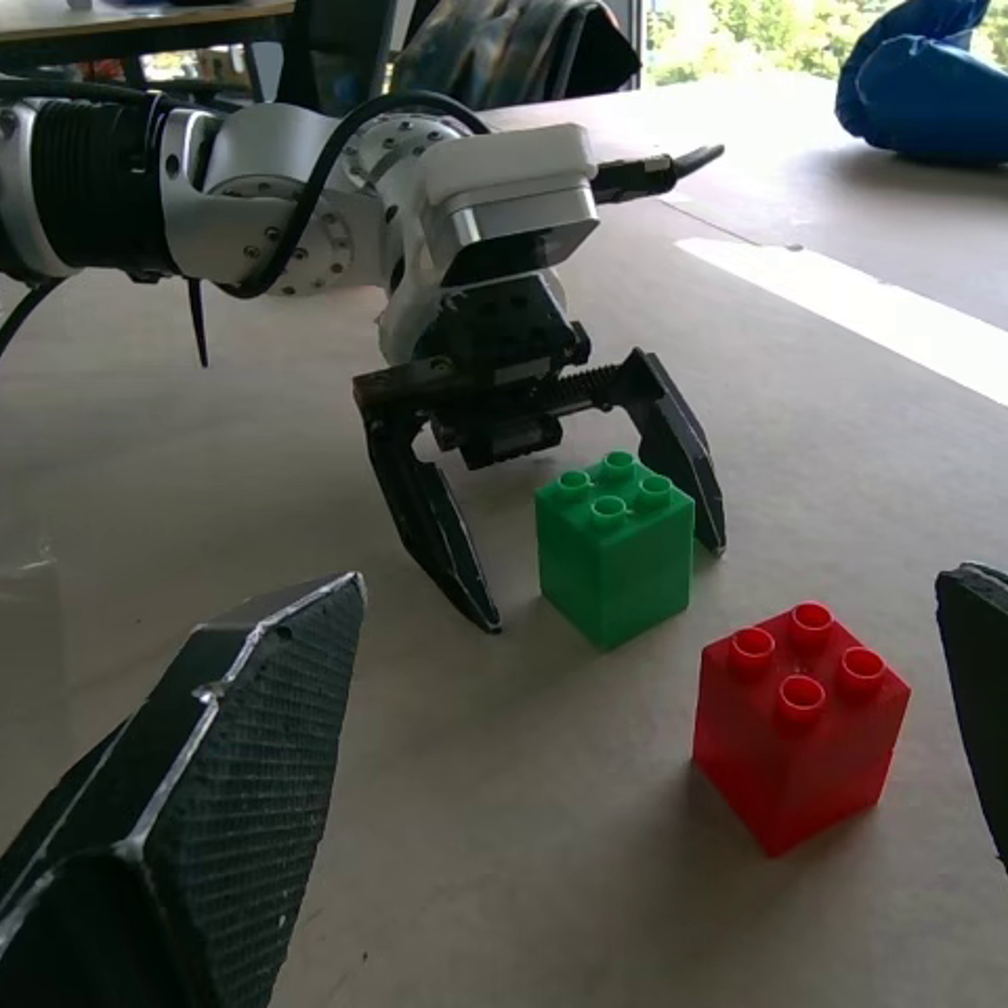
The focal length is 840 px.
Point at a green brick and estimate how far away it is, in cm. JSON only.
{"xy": [616, 523], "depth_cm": 20.8}
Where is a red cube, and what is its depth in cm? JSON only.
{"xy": [801, 708], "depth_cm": 15.7}
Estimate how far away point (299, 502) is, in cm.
28.3
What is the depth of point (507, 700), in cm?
21.3
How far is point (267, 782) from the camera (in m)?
0.073
